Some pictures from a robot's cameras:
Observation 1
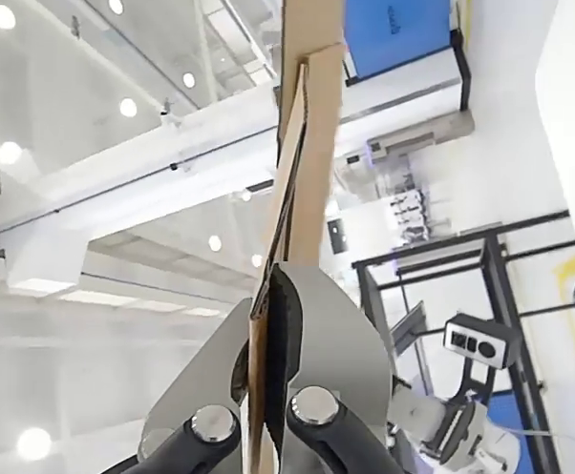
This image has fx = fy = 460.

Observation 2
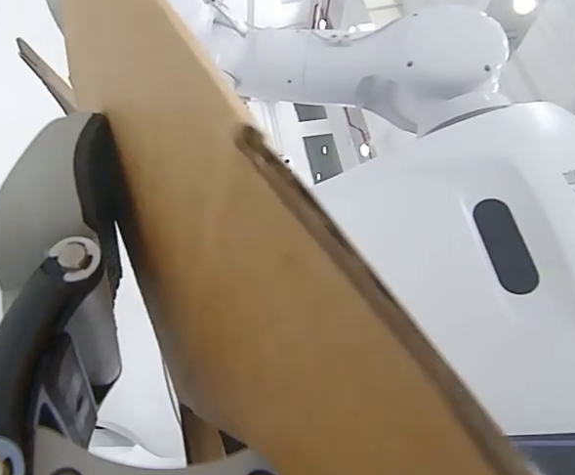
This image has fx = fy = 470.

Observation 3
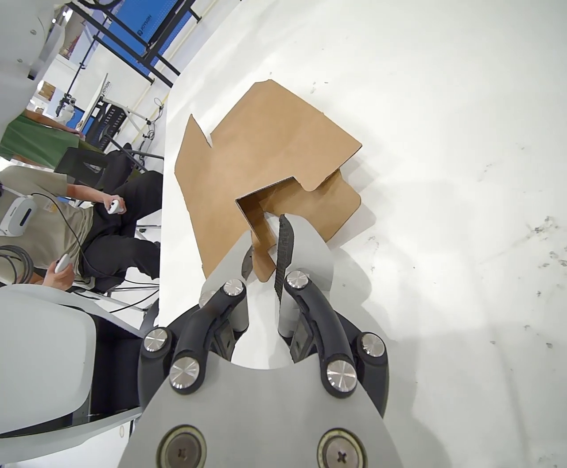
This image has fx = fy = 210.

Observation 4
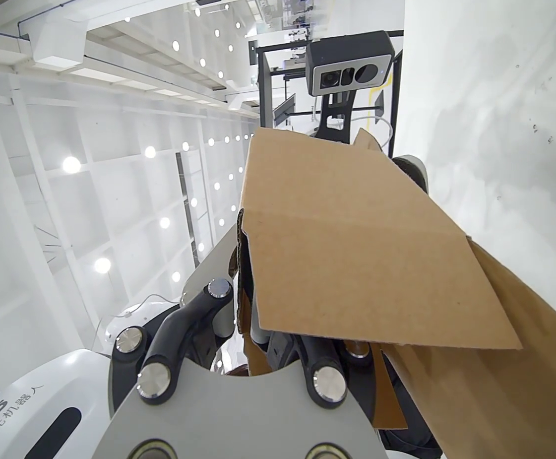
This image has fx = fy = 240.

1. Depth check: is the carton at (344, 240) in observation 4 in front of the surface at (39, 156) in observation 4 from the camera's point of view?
yes
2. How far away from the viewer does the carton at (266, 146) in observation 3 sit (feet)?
0.5 ft, roughly.
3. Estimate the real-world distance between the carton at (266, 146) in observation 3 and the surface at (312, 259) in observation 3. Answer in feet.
I'd say 0.3 ft.
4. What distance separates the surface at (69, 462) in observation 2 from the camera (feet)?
It's about 0.2 ft away.
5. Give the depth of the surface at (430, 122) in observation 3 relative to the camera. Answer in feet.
Depth: 0.4 ft.
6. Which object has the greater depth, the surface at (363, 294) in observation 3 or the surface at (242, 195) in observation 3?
I think the surface at (242, 195) in observation 3.
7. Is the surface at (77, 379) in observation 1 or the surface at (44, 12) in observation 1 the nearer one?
Looks like the surface at (77, 379) in observation 1.
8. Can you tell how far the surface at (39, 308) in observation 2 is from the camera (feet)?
Depth: 0.2 ft.
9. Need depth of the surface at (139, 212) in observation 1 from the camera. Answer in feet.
Maybe 12.5 ft.
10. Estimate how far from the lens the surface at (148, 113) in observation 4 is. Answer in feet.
13.6 ft.
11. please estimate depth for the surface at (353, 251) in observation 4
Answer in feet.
0.3 ft or so.
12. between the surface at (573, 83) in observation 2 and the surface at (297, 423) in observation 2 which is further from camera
The surface at (573, 83) in observation 2 is the farther one.
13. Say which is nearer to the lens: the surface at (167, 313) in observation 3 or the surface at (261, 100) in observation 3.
I'd say the surface at (261, 100) in observation 3.
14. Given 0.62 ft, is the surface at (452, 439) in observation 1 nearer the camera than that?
no
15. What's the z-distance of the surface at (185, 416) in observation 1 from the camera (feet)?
Somewhere near 0.3 ft.
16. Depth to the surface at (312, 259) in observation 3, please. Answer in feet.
About 0.3 ft from the camera.
